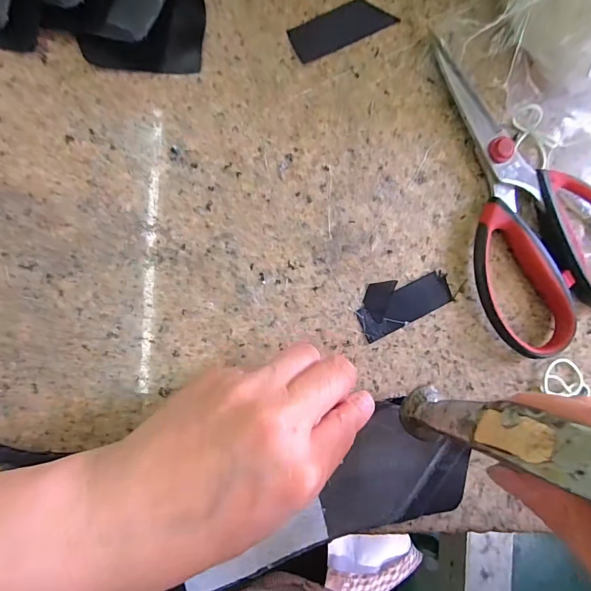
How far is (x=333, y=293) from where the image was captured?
215 millimetres

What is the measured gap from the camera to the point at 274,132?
0.213 m

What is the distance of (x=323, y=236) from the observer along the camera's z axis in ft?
0.706

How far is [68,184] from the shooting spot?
0.647 feet

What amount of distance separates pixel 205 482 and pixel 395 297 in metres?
0.139

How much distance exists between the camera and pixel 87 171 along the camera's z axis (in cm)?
19.9

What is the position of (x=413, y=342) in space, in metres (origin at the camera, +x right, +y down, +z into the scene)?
(0.068, 0.027, 0.223)

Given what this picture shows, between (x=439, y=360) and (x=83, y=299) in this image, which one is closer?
(x=83, y=299)

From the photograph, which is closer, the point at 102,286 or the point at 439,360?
the point at 102,286

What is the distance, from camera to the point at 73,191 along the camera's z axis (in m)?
0.197

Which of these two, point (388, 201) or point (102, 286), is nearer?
point (102, 286)

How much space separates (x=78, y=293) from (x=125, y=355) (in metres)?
0.039

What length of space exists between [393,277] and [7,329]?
0.200 metres

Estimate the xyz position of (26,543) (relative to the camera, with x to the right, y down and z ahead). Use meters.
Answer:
(-0.084, 0.078, 0.120)

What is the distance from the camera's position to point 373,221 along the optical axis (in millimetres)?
220

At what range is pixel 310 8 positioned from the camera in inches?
8.53

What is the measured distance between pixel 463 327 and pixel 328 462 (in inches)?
4.96

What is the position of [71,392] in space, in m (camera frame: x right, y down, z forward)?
(-0.113, 0.049, 0.196)

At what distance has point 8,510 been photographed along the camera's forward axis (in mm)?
126

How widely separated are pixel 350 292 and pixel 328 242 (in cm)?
3.0

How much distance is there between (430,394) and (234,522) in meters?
0.114
